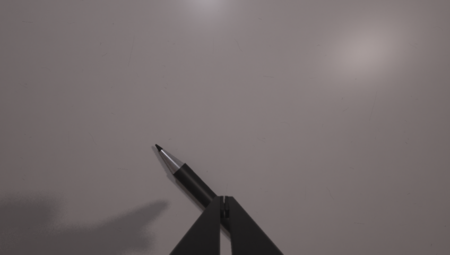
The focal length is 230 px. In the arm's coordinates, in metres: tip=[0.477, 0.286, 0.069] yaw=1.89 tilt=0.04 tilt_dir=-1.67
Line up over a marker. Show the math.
Marker: at (191, 182)
Spot straight below the gripper: (225, 170)
Offset right in the image ≈ -0.032 m
Offset up in the image ≈ -0.008 m
Image right, in the arm's axes = (cos(yaw), sin(yaw)) = (cos(1.89), sin(1.89)) = (-0.314, 0.949)
Image up, in the arm's axes = (-sin(yaw), cos(yaw)) = (-0.949, -0.314)
Move = offset right · image right + offset up · image up = -0.032 · (-0.314, 0.949) + (-0.008) · (-0.949, -0.314) = (0.018, -0.028) m
Target = tip + move = (0.477, 0.286) + (0.018, -0.028) = (0.495, 0.258) m
Length of the move = √(0.018² + (-0.028)²) = 0.033 m
Already lined up (within 0.02 m)? 0.033 ≥ 0.02, so no
